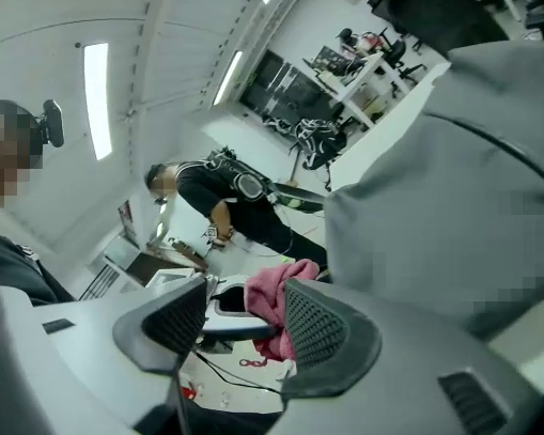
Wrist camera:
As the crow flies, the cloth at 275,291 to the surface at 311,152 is 6.0 feet.
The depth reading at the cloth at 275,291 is 0.6 feet.
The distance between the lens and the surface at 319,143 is 5.5 feet.
